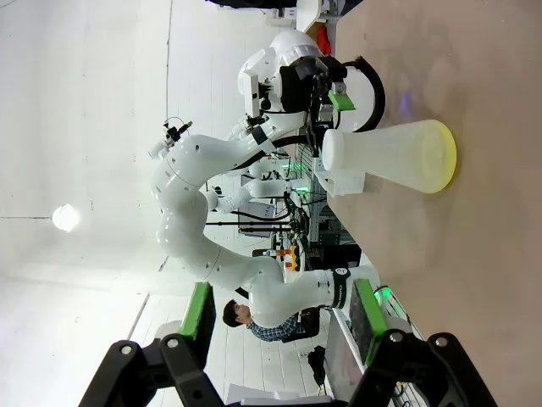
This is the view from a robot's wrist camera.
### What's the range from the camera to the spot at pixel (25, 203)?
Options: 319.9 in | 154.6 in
154.6 in

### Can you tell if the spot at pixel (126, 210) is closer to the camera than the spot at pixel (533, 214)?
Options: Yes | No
No

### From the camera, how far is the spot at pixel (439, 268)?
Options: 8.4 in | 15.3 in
15.3 in

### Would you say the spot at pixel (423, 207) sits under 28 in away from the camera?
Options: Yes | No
Yes

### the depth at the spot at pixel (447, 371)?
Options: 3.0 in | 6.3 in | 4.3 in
3.0 in

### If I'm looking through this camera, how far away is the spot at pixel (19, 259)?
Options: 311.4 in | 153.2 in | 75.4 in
153.2 in

